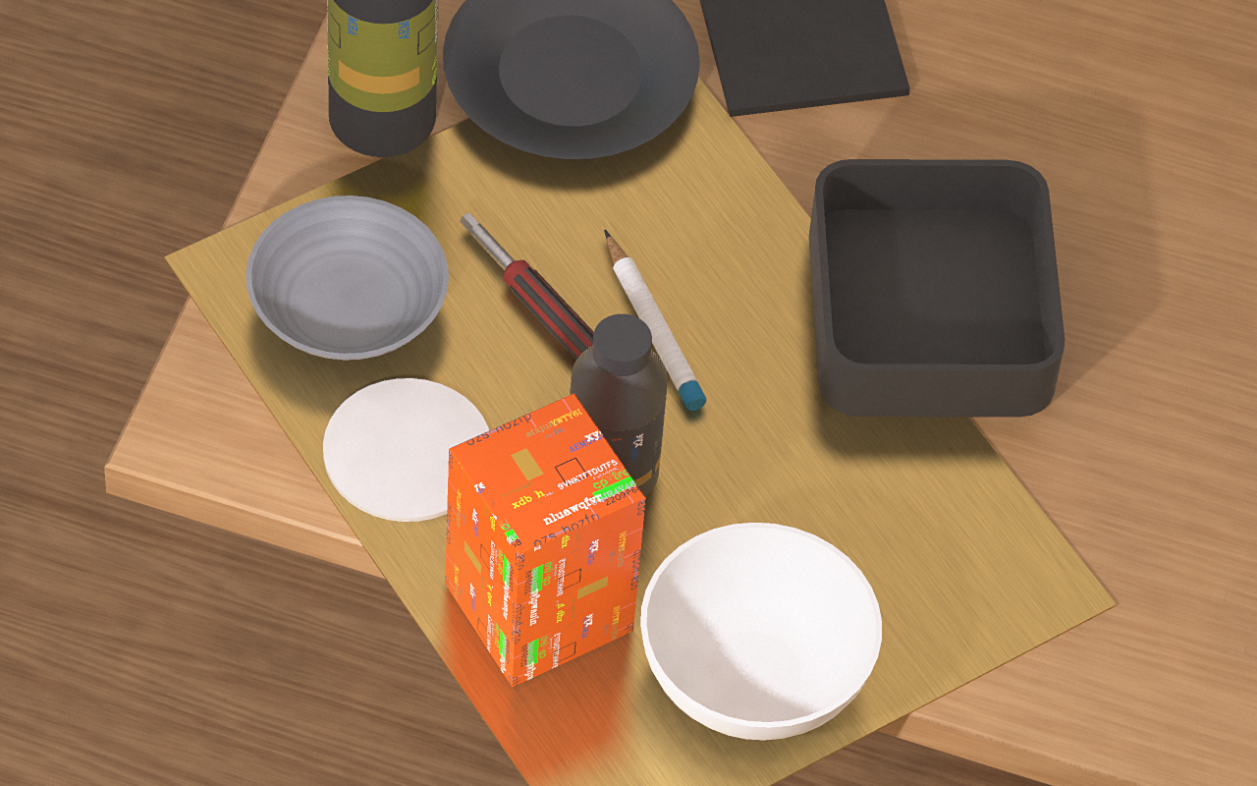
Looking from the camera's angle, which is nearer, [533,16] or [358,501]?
[358,501]

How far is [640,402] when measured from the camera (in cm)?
233.2

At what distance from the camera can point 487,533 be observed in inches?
89.14

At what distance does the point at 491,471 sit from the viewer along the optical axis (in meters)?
2.259

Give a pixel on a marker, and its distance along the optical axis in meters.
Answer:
[657, 327], 2.455 meters

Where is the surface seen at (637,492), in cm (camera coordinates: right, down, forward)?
(0.5, 4.9, 225.5)

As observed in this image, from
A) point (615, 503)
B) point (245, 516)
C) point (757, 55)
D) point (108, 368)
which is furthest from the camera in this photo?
point (108, 368)

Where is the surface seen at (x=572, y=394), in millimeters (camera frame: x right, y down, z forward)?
(-28, 1, 2288)

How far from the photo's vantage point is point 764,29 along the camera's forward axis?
2589 mm

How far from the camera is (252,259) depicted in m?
2.449

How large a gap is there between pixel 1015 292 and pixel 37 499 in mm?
894

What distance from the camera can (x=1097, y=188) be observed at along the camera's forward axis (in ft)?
8.340

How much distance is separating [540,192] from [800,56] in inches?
6.95

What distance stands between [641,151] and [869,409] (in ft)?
0.703

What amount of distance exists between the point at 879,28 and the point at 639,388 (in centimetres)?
36.2

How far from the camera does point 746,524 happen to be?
233.8cm

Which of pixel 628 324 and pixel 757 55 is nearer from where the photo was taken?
pixel 628 324

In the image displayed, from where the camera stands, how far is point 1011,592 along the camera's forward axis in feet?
7.813

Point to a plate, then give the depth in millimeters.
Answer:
[572,72], 2565 millimeters
